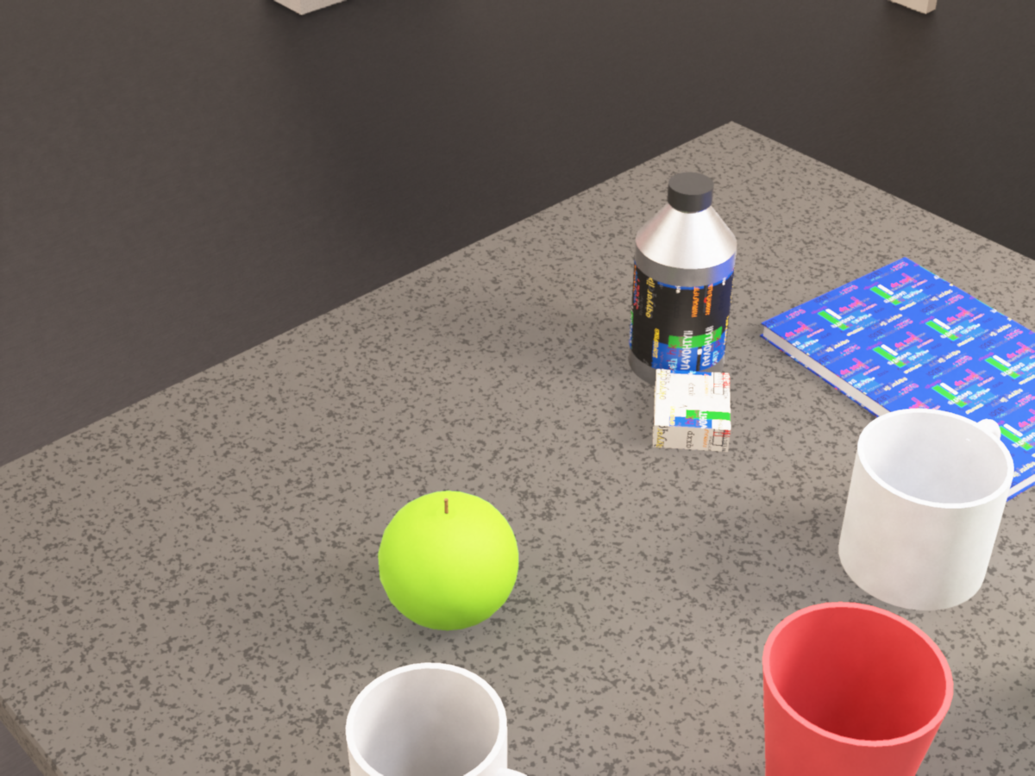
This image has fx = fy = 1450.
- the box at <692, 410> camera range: 38 in
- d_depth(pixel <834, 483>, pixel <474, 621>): 5 in
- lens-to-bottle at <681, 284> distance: 38 in
